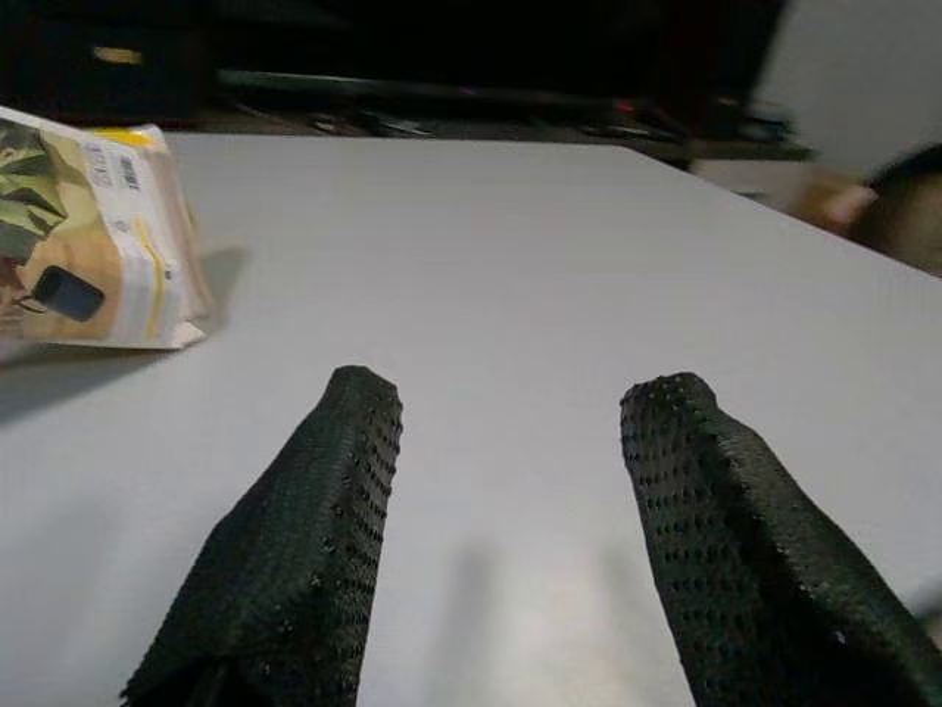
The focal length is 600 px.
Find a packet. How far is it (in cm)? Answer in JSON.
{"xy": [87, 230], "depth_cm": 23.8}
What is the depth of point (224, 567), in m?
0.061
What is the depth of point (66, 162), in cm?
23.9
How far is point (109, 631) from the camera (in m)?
0.163
